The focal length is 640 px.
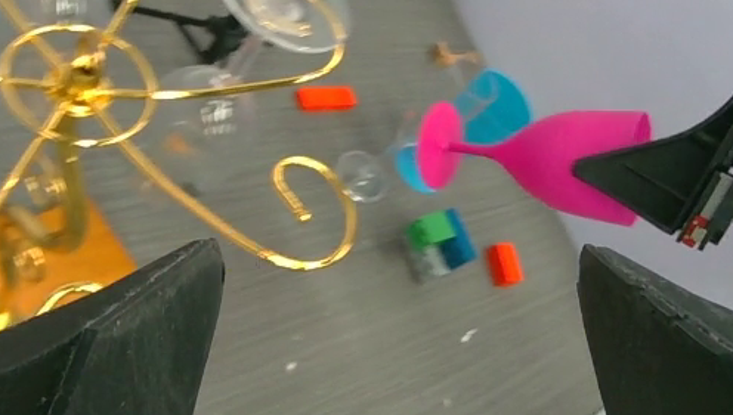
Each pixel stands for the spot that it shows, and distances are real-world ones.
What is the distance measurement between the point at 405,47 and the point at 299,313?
1.504 ft

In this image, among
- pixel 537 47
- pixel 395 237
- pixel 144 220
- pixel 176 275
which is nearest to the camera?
pixel 176 275

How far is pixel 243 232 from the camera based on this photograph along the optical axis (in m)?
0.64

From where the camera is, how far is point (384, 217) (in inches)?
29.83

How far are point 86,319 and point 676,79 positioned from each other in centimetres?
87.7

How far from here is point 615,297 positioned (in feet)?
0.39

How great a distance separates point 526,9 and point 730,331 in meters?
0.97

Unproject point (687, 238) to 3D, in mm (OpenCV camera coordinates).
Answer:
(195, 19, 374)

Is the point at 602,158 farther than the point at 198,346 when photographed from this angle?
Yes

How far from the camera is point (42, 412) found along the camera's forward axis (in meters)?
0.08

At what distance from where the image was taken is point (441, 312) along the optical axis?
2.435ft

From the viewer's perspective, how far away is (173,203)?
618 millimetres

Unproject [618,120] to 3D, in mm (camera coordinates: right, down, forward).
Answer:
(178, -62, 438)

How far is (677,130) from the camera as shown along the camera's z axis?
0.83 m

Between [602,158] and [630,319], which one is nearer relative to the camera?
[630,319]

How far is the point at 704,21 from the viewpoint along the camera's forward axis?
2.563 feet

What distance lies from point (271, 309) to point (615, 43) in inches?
24.00

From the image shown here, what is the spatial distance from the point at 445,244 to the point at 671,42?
1.390 feet

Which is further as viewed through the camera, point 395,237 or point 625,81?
point 625,81

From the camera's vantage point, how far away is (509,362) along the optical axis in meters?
0.77

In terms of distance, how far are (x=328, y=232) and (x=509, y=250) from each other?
252mm

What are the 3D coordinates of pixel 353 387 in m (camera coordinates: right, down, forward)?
(-0.011, 0.176, 0.638)

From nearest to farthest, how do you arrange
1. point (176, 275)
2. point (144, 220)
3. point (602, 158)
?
point (176, 275), point (602, 158), point (144, 220)
